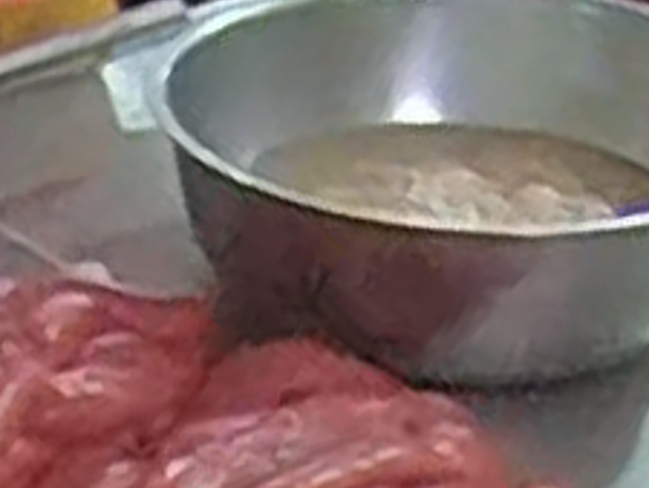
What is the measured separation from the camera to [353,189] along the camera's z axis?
1.134m

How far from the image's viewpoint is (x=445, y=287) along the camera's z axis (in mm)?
953

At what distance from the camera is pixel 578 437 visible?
0.991m

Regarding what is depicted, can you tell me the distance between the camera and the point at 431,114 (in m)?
1.170

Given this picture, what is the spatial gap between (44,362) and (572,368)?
0.267 m

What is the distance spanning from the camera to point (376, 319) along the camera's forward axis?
0.979 m

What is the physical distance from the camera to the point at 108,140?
1.327 m

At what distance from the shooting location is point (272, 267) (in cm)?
97.4

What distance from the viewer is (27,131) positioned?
130.5cm

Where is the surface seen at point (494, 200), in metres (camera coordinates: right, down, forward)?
(0.095, -0.024, 1.114)

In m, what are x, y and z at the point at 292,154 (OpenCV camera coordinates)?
(-0.019, -0.052, 1.140)

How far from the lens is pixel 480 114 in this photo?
1183 mm

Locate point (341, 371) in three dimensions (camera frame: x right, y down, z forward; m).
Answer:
(0.008, 0.060, 0.924)
